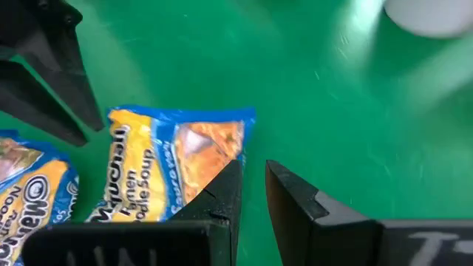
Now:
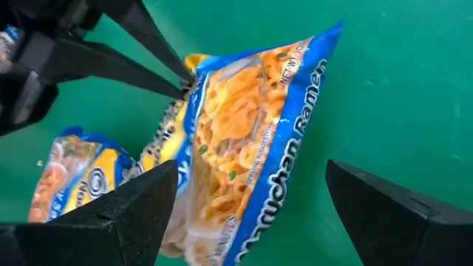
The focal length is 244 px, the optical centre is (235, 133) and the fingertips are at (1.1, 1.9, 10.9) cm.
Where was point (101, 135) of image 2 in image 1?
[46, 145]
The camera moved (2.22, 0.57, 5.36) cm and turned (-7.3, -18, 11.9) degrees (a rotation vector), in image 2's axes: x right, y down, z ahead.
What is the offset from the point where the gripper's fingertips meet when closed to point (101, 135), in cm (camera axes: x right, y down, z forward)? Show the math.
In image 1: (46, 145)
Lens distortion: small
Corrected for the turn = (46, 145) rotated by (7.3, 18, -11.9) degrees = (150, 140)
Disparity in x = 150 − 101 = 49 px
Pixels from centre = 150 − 235 = -85 px
Depth = (focal length × move right − pixels from centre × move ahead) ÷ disparity = (244 × 2.22 − (-85) × 5.36) ÷ 49 = (541.68 − (-455.6)) ÷ 49 = 997.28 ÷ 49 = 20.4 cm
Right of the camera = (x − centre x) × depth ÷ focal length = (101 − 235) × 20.4 ÷ 244 = -11.2 cm
Down from the camera = (y − centre y) × depth ÷ focal length = (135 − 133) × 20.4 ÷ 244 = 0.2 cm
Offset = (right, down, depth) − fingertips = (-11.2, 0.2, 20.4) − (1.1, 1.9, 10.9) = (-12.3, -1.7, 9.5) cm
Between the fingers? no
